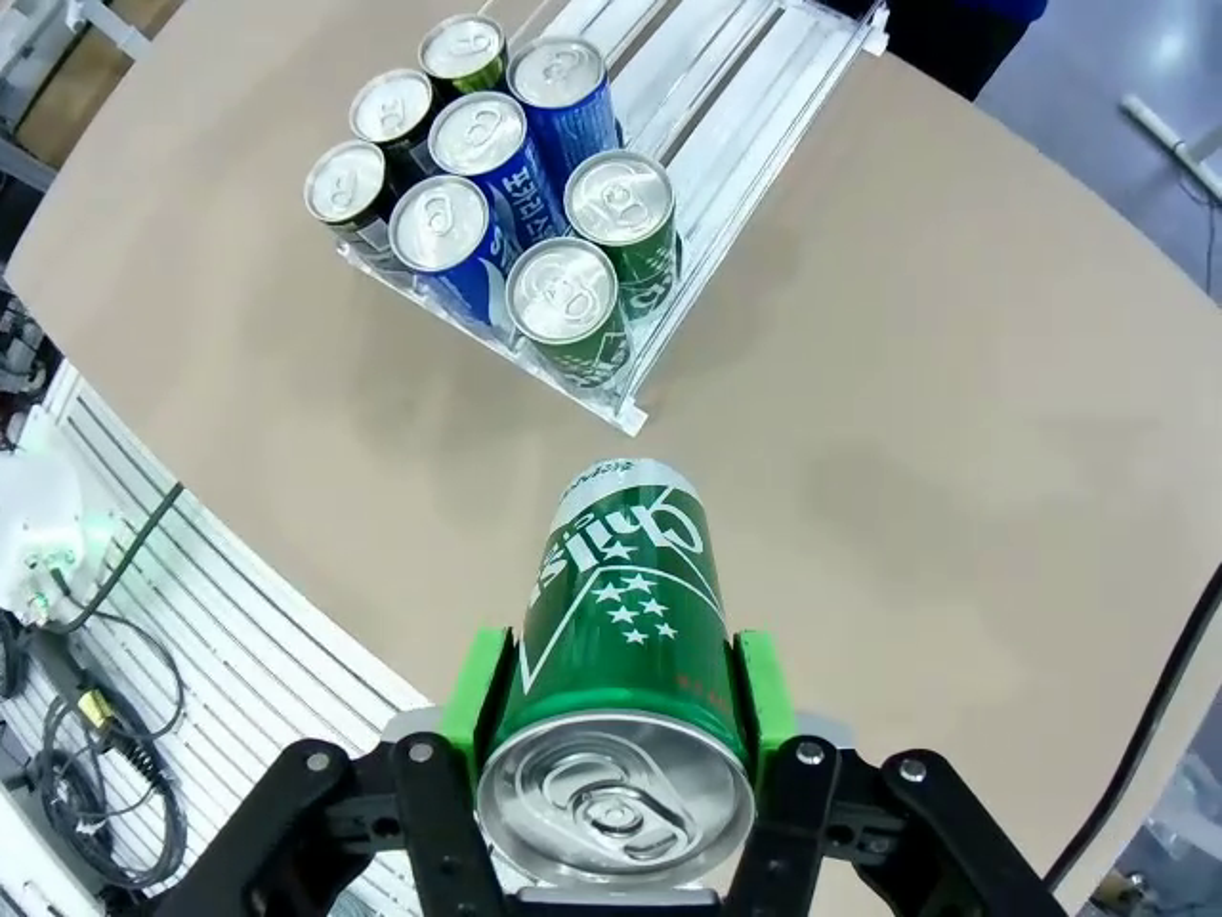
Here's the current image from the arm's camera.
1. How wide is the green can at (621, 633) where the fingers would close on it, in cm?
4.2 centimetres.
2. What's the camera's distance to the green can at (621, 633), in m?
0.122 metres.
